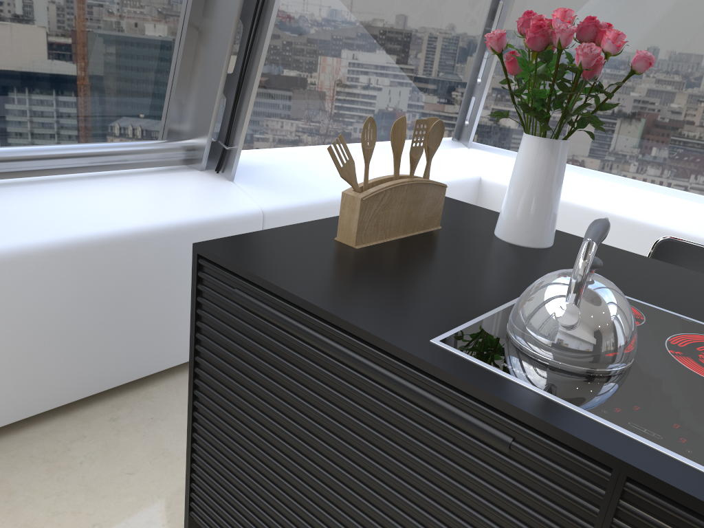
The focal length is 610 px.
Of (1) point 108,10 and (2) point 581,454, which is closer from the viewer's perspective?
(2) point 581,454

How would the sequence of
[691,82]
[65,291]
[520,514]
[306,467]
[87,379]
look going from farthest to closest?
[691,82] → [87,379] → [65,291] → [306,467] → [520,514]

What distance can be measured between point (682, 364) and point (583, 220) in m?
2.37

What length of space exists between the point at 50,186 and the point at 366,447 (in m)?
1.55

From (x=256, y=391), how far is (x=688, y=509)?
0.83 m

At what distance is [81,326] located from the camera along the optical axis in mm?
2007

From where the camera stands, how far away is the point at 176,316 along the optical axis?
90.1 inches

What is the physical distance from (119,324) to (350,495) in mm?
1269

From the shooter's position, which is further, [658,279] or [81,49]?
[81,49]

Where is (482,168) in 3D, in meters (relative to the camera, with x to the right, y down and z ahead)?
(0.81, -0.59, 3.77)

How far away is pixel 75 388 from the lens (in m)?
2.06

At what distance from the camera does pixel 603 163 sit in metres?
3.68

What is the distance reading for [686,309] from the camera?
133 cm

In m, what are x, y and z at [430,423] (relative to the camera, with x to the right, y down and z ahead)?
(0.13, 0.26, 1.00)

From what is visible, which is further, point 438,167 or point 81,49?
point 438,167

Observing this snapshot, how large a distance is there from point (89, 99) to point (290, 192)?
863 mm

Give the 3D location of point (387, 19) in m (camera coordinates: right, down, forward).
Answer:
(0.18, -1.24, 3.10)

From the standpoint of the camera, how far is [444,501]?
39.9 inches

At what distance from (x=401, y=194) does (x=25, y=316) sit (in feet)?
3.98

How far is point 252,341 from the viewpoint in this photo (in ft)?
4.20

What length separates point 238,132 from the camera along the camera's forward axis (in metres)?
2.44

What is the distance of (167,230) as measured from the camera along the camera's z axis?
214cm

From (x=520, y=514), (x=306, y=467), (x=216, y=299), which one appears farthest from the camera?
(x=216, y=299)
